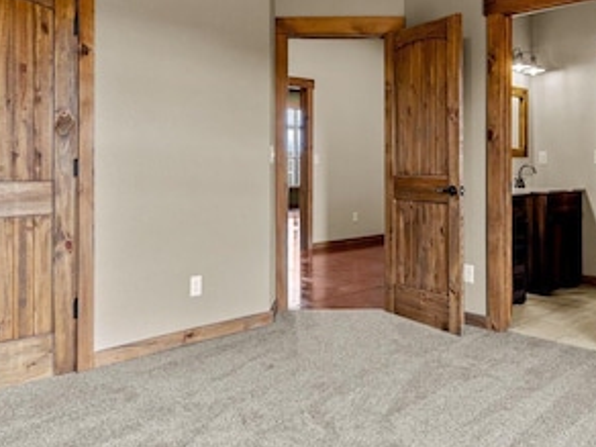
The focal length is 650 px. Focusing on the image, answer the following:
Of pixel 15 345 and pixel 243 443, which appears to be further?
pixel 15 345

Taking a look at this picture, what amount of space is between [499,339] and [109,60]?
268 cm

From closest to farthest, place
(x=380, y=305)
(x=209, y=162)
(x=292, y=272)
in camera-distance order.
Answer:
(x=209, y=162)
(x=380, y=305)
(x=292, y=272)

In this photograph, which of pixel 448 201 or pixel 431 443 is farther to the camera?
pixel 448 201

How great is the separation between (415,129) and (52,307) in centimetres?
237

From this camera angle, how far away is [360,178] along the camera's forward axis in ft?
25.4

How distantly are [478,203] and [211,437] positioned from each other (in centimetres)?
229

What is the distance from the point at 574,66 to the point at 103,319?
4300 millimetres

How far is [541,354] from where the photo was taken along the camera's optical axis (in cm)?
354

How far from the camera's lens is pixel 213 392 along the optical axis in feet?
10.0

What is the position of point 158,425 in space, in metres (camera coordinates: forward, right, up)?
(2.71, -0.55, -0.79)

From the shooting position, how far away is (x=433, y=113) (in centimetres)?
401

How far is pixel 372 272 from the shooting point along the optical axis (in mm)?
6148

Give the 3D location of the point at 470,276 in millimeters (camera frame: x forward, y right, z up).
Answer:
(4170, 1109, -331)

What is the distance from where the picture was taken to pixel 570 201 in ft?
17.2

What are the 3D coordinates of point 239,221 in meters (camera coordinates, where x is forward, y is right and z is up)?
(4.07, -0.35, 0.02)

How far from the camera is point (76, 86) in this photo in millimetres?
3271

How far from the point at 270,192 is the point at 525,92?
2.90 metres

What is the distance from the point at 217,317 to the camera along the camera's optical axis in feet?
13.1

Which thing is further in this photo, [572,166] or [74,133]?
[572,166]

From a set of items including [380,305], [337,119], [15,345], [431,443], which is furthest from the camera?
[337,119]

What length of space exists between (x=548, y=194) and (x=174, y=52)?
3.12 m

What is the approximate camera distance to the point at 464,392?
118 inches
